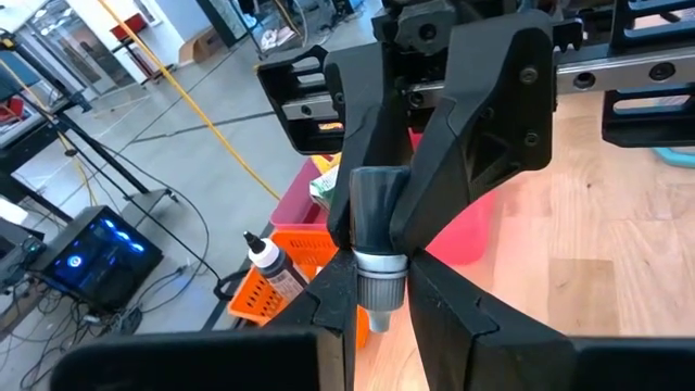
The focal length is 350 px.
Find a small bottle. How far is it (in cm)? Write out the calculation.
Pixel: (283, 275)
Edge pixels: (261, 272), (284, 251)
Apparent size = √((284 − 261)² + (272 − 251)²) = 31 px
True size ≈ 3.1 cm
Distance from the camera = focal length × true size / apparent size = 350 × 3.1 / 31 = 35.0 cm
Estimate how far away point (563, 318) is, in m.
0.283
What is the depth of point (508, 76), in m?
0.115
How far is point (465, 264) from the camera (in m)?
0.358
